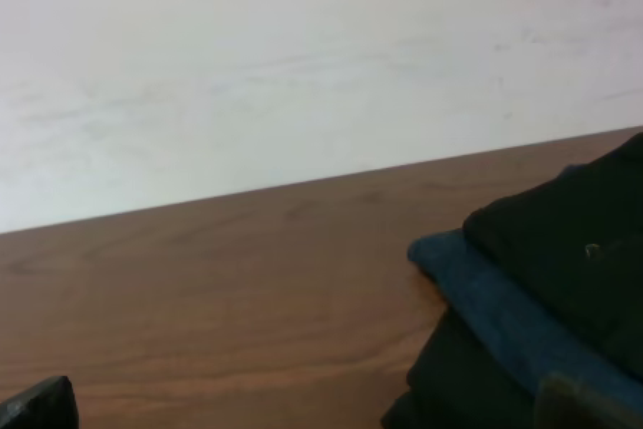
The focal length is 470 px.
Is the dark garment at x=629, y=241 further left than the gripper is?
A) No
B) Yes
A) No

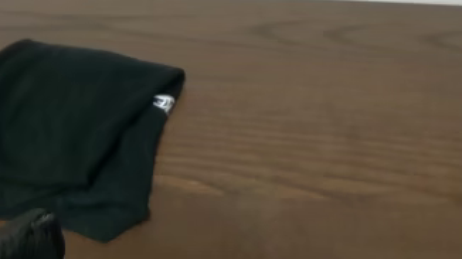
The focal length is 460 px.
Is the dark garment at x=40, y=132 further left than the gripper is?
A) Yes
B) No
A) Yes

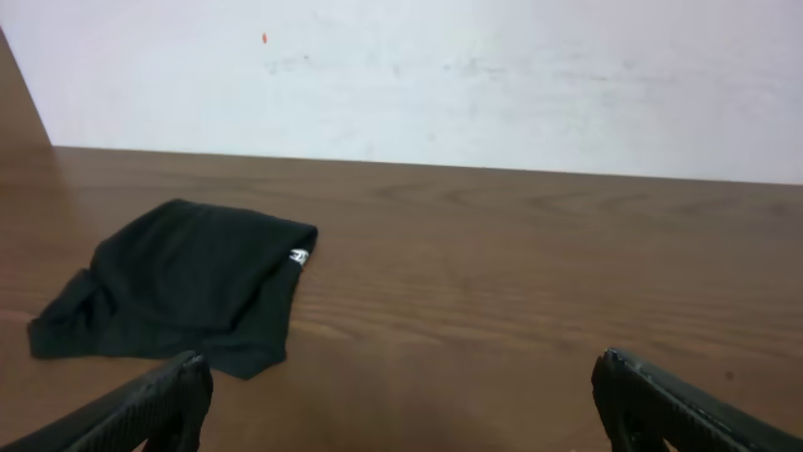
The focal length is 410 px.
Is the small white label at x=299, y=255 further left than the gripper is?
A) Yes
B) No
A) Yes

